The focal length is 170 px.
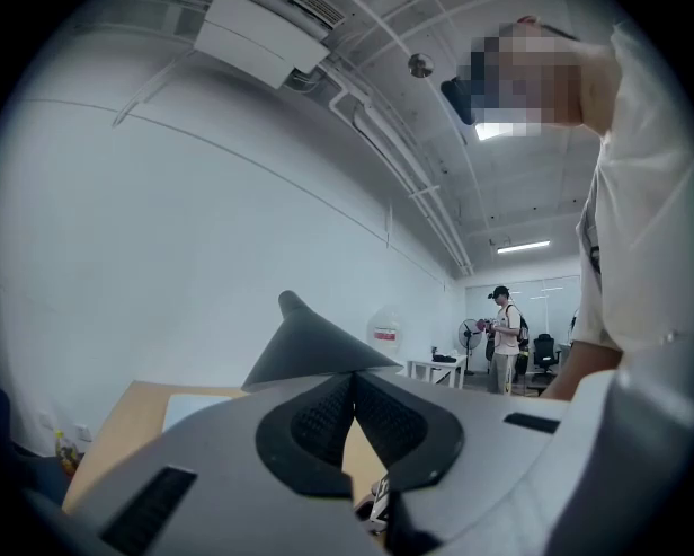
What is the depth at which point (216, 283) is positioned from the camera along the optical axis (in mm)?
765

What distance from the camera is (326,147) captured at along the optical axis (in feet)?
4.795

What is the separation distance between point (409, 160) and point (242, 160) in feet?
4.812

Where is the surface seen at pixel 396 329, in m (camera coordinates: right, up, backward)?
(0.431, -0.456, -1.426)

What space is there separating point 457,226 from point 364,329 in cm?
287.7

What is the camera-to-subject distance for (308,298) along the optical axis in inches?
45.16

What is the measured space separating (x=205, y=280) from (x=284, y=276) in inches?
18.01

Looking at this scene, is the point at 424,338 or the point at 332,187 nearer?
the point at 332,187

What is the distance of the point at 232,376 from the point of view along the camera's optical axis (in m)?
0.737

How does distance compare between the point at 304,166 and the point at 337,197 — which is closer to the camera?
the point at 304,166

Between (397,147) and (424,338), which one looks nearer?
(397,147)

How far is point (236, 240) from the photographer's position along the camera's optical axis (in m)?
0.856

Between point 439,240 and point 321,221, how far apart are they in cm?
342.4

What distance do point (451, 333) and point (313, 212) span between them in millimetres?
4171

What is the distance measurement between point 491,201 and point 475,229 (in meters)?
0.887

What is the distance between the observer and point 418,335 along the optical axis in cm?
231.1

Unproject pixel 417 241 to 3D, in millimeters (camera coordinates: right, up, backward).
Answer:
(1166, 603, -2675)

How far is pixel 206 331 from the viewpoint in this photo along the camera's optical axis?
27.36 inches

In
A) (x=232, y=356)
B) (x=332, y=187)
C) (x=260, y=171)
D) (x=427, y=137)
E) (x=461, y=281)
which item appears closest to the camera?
(x=232, y=356)

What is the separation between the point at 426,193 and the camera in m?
1.955

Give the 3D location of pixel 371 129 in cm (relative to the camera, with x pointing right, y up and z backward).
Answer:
(21.1, 131.5, -122.0)

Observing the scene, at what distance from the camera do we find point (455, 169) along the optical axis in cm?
234.6

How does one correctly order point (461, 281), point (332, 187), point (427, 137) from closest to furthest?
point (332, 187)
point (427, 137)
point (461, 281)
